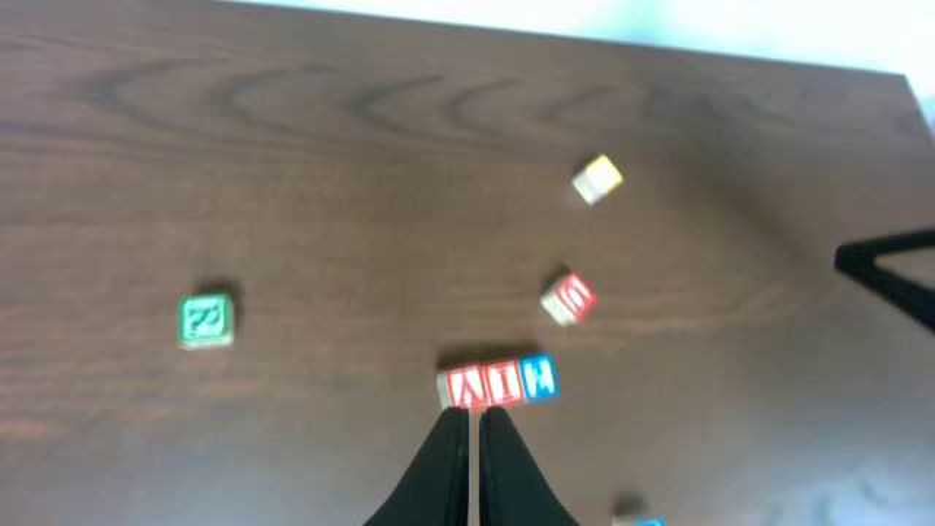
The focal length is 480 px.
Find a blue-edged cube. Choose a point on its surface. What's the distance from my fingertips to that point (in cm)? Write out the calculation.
Where the fingertips would meet: at (466, 431), depth ~ 9.5 cm
Blue-edged cube: at (536, 367), depth ~ 38.3 cm
Ahead = object depth - fingertip depth = 38.3 - 9.5 = 28.8 cm
Right of the fingertips ~ 5.4 cm
Down from the fingertips ~ 5.0 cm
Straight-line distance = sqrt(ahead**2 + right**2 + down**2) = sqrt(28.8**2 + 5.4**2 + 5.0**2) = 29.7 cm
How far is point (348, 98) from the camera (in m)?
0.43
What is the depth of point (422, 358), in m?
0.39
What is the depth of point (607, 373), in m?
0.44
